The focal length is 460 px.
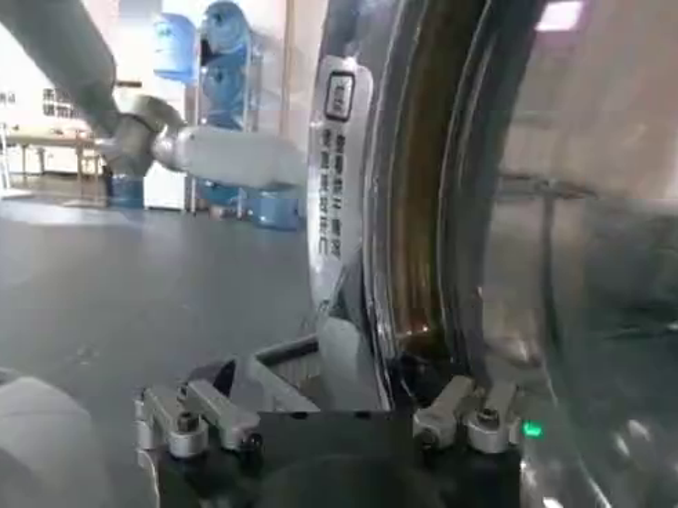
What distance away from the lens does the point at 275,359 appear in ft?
2.36

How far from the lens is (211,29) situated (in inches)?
129.33

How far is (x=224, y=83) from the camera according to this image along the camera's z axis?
339.6cm

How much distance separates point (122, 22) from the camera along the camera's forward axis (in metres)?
3.21
